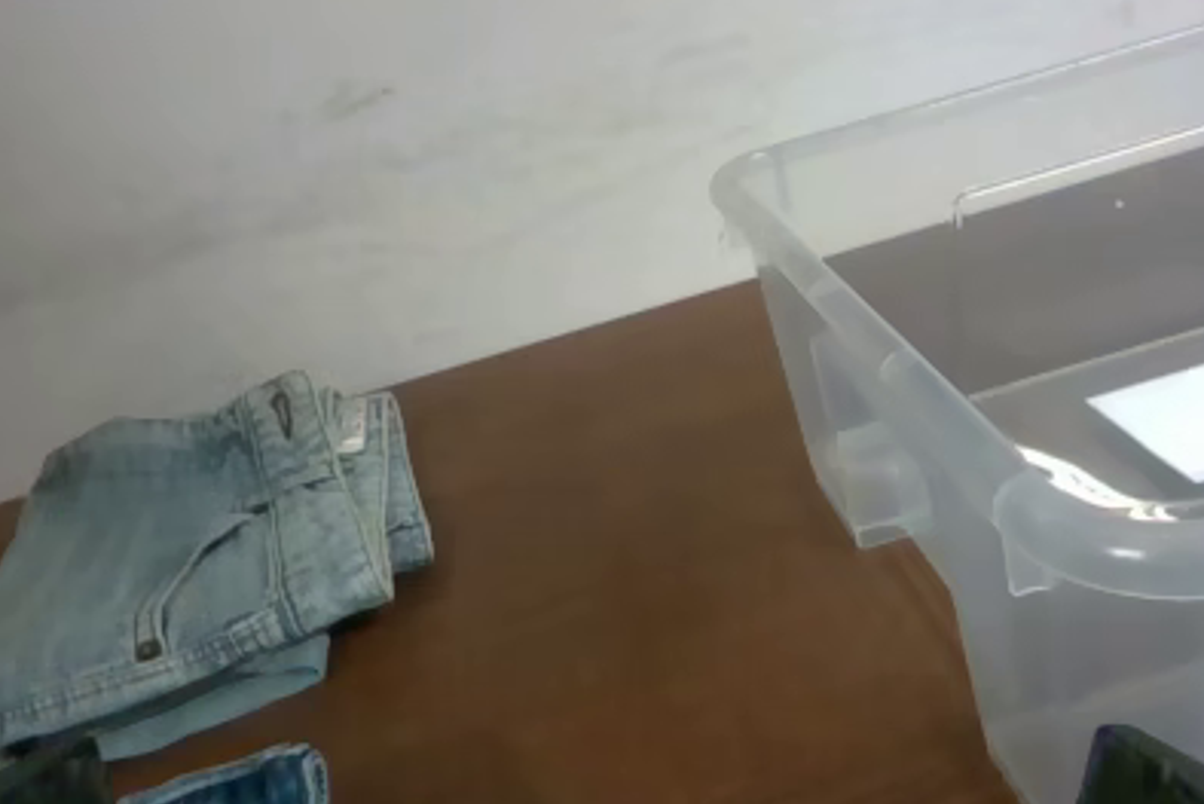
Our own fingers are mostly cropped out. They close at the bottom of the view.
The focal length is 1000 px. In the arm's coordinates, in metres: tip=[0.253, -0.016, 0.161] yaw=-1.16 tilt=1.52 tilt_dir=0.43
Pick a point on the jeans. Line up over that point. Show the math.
Jeans: pixel (224, 527)
Spot straight below the gripper: below the image
Offset right in the image: about -0.223 m
Offset up in the image: about 0.322 m
Image right, in the arm's axes = (cos(yaw), sin(yaw)) = (cos(-1.16), sin(-1.16)) = (0.399, -0.917)
Image up, in the arm's axes = (-sin(yaw), cos(yaw)) = (0.917, 0.399)
Move = offset right * image right + offset up * image up = -0.223 * (0.399, -0.917) + 0.322 * (0.917, 0.399) = (0.206, 0.333) m
Target = tip + move = (0.253, -0.016) + (0.206, 0.333) = (0.459, 0.317) m
Length of the move = sqrt(0.206^2 + 0.333^2) = 0.392 m
Lined up already (within 0.02 m)? 0.392 >= 0.02, so no
